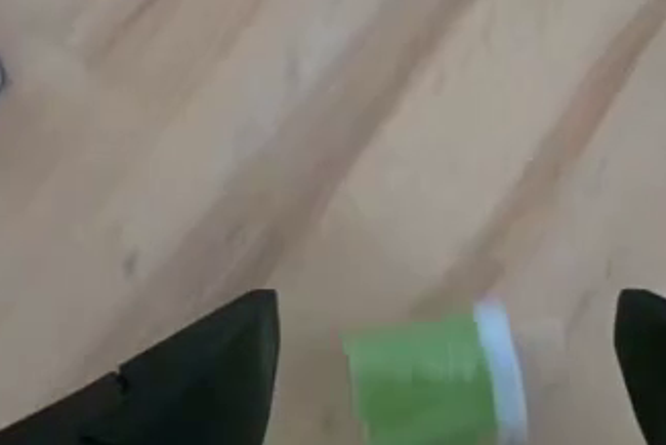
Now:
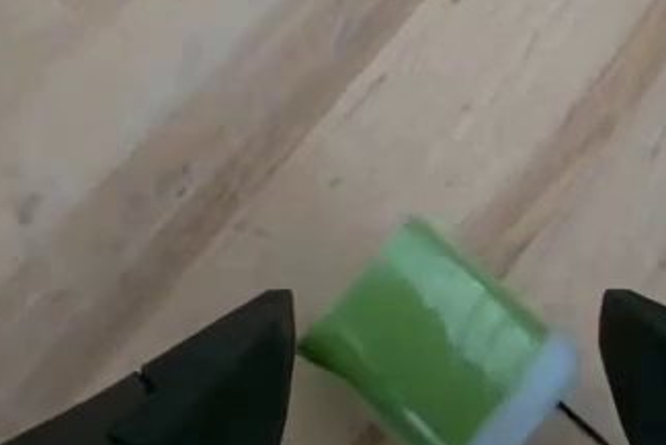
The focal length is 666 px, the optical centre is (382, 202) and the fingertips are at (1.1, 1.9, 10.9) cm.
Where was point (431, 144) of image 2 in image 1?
[430, 194]
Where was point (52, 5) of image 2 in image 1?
[133, 108]
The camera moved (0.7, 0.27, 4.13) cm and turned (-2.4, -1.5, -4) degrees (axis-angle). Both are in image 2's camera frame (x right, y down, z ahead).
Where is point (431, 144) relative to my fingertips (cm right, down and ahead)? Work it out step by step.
Match in image 1: (430, 194)
Lens distortion: small
Without the rotation = (430, 194) rotated by (2.4, 1.5, 4) degrees = (449, 170)
Parallax in y = 170 - 144 = 26 px
Pixels from centre = 170 - 202 = -32 px
Depth = (focal length * move down - pixels from centre * move ahead) / parallax = (666 * 0.27 - (-32) * 4.13) / 26 = (179.82 - (-132.16)) / 26 = 311.98 / 26 = 12.0 cm
Right of the camera = (x - centre x) * depth / focal length = (431 - 382) * 12.0 / 666 = 0.9 cm
Down from the camera = (y - centre y) * depth / focal length = (144 - 202) * 12.0 / 666 = -1.0 cm
From the fingertips = (right, down, depth) - fingertips = (0.9, -1.0, 12.0) - (1.1, 1.9, 10.9) = (-0.2, -2.9, 1.1) cm
Between the fingers? no
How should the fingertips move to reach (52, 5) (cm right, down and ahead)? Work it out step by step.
Match in image 1: (133, 108)
Lens distortion: small
Without the rotation = (133, 108) rotated by (2.4, 1.5, 4) degrees = (159, 64)
Parallax in x = 159 - 52 = 107 px
Pixels from centre = 159 - 382 = -223 px
Depth = (focal length * move right - pixels from centre * move ahead) / parallax = (666 * 0.7 - (-223) * 4.13) / 107 = (466.2 - (-920.99)) / 107 = 1387.19 / 107 = 13.0 cm
Right of the camera = (x - centre x) * depth / focal length = (52 - 382) * 13.0 / 666 = -6.4 cm
Down from the camera = (y - centre y) * depth / focal length = (5 - 202) * 13.0 / 666 = -3.8 cm
From the fingertips = (right, down, depth) - fingertips = (-6.4, -3.8, 13.0) - (1.1, 1.9, 10.9) = (-7.5, -5.7, 2.1) cm
Between the fingers? no
